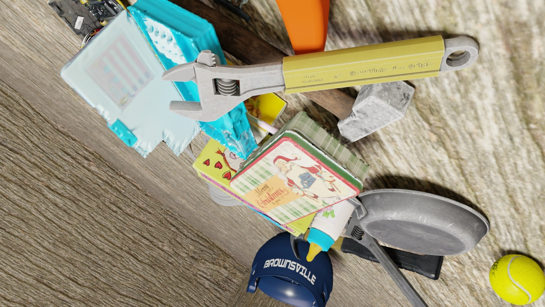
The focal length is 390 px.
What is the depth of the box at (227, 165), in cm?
68.7
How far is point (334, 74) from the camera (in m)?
0.331
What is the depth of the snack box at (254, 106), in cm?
58.1
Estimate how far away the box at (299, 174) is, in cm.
52.3
